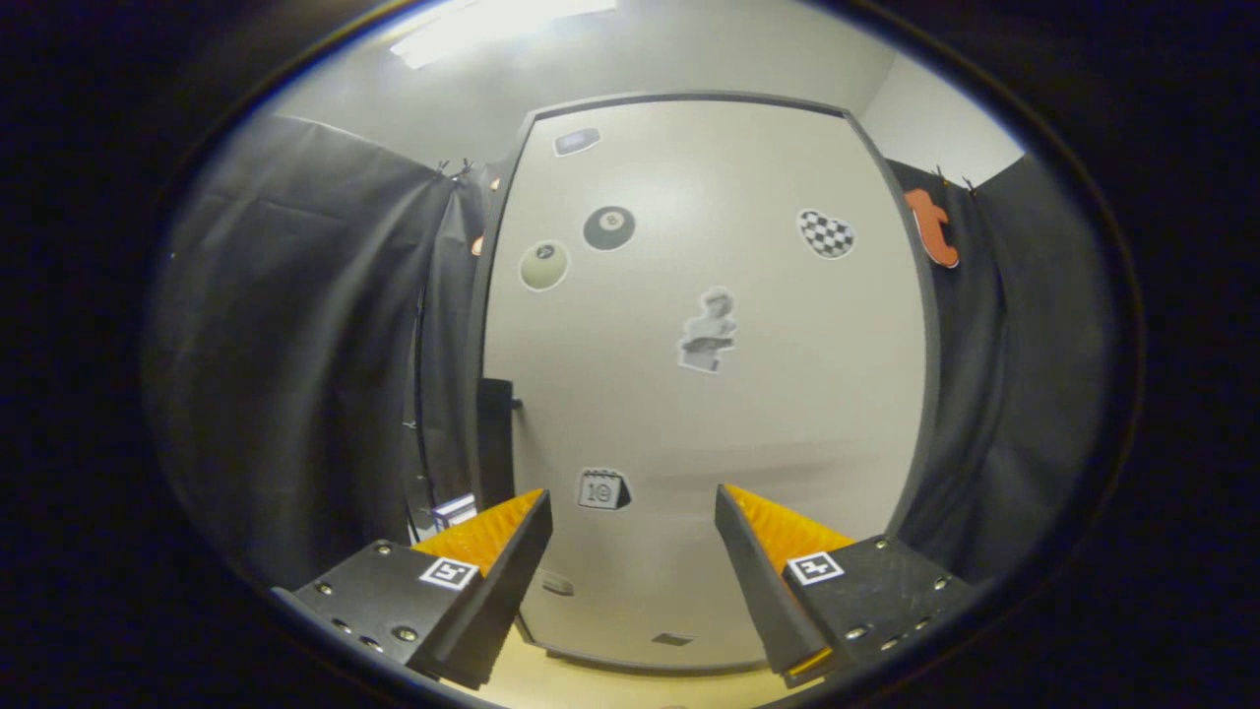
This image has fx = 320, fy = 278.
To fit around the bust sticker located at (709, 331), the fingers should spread 0.036 m.
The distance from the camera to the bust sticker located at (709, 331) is 0.216 m.
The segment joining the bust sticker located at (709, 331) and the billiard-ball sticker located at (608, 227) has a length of 0.130 m.
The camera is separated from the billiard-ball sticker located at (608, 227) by 0.243 m.
